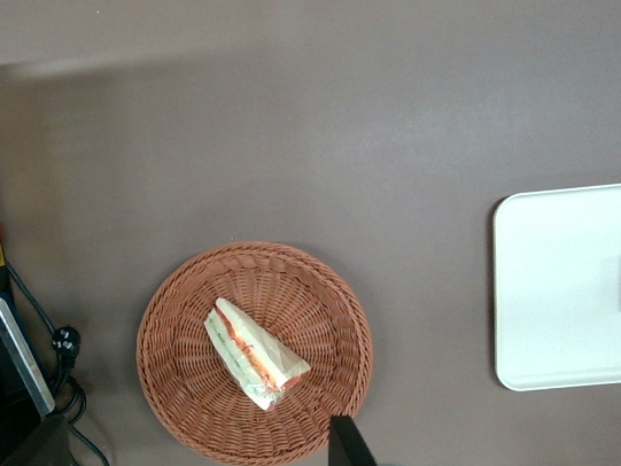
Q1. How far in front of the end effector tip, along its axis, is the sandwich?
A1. roughly 0.327 metres

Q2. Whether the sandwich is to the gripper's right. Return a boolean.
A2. true

